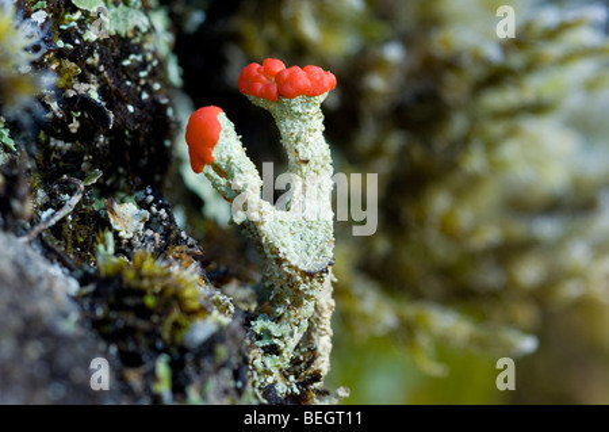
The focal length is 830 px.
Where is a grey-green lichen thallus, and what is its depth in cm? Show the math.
Pixel: (284, 224)
Edges: (265, 61), (298, 392)
Size in pixels = √((298 − 265)² + (392 − 61)²) = 333 px
True size ≈ 2.1 cm
Distance = focal length × true size ÷ size in pixels = 830 × 2.1 ÷ 333 = 5.2 cm
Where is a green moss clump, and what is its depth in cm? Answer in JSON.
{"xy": [148, 299], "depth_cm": 4.5}
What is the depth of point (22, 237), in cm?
4.5
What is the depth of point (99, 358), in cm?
4.4
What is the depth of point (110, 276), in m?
0.046
